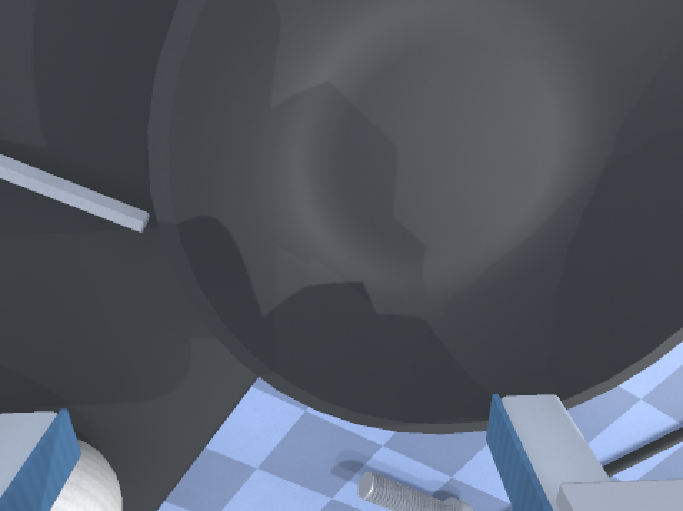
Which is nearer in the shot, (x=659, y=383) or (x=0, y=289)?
(x=0, y=289)

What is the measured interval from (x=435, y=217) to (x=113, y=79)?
71 millimetres

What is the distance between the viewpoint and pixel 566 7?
0.09 meters

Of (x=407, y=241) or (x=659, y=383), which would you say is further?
(x=659, y=383)

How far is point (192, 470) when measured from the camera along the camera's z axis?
14.6cm

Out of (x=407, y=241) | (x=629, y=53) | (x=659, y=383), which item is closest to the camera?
(x=629, y=53)

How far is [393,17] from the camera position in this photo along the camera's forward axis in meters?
0.09

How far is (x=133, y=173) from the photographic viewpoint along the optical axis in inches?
4.14

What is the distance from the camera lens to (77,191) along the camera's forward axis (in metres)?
0.10

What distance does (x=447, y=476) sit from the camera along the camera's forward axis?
0.15 metres

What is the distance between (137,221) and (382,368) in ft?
0.20

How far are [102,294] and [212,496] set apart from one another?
7.5 cm

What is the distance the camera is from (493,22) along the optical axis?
0.09 meters

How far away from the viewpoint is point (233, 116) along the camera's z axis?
0.281ft

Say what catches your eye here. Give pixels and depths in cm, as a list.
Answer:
- bowl [436, 186]: 10.6 cm
- bolt [416, 503]: 14.7 cm

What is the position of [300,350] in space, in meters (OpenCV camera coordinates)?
(-0.008, 0.020, 0.102)

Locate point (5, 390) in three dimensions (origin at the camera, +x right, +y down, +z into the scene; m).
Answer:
(-0.088, 0.035, 0.130)

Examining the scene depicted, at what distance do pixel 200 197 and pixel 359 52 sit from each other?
0.04 meters
